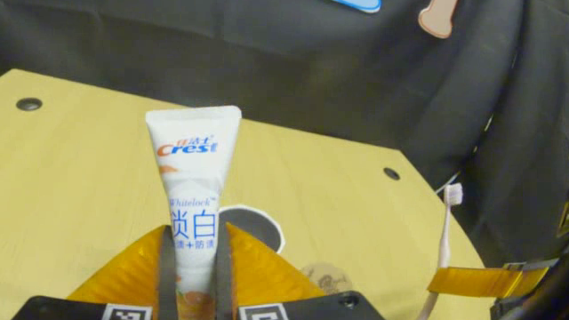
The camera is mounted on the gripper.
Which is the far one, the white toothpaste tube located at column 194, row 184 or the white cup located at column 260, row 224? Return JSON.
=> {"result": "white cup"}
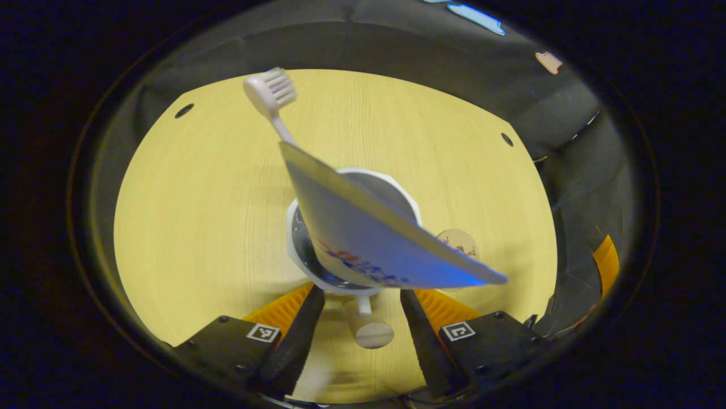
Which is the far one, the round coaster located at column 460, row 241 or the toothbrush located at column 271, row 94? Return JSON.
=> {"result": "round coaster"}
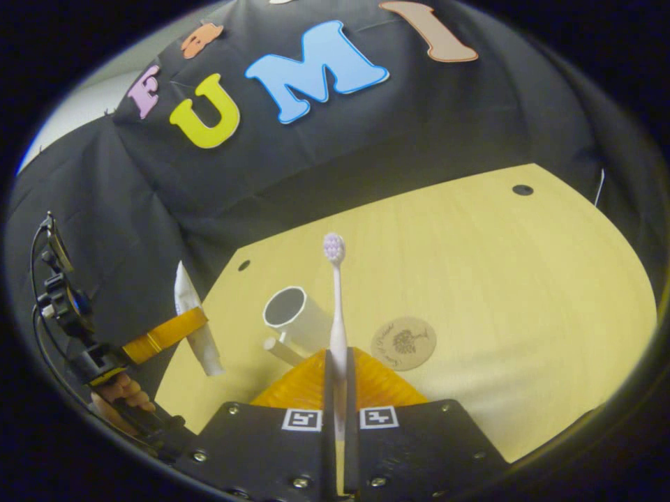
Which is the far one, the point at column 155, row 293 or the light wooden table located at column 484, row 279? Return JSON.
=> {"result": "point at column 155, row 293"}
